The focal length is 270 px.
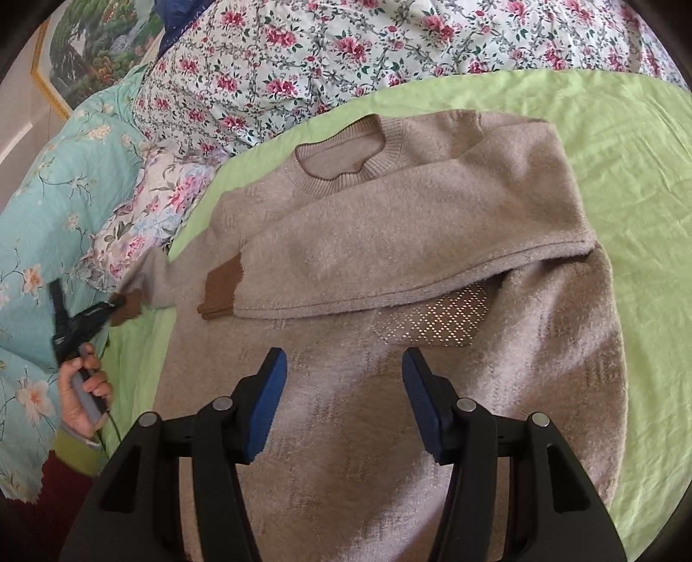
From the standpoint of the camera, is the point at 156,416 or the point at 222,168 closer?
the point at 156,416

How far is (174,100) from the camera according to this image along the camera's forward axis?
0.404 m

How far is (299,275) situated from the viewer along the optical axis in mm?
242

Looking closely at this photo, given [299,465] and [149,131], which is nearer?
[299,465]

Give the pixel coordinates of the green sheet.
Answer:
(627, 182)

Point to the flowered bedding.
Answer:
(346, 48)

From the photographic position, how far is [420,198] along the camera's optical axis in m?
0.220

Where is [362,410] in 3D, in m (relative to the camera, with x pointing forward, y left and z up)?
(0.159, -0.012, -0.079)

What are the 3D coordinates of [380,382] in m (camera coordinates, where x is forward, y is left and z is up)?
(0.164, -0.024, -0.061)

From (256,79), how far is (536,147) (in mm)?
439

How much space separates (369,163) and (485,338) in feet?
0.725

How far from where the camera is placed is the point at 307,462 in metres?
0.152

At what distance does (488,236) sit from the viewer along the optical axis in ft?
0.568

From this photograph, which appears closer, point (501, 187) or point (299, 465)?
point (299, 465)

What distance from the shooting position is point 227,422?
69mm

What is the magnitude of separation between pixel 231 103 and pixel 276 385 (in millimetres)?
524

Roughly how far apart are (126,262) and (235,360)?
18.72 inches

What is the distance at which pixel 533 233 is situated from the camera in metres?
0.141

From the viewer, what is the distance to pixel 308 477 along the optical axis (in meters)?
0.145
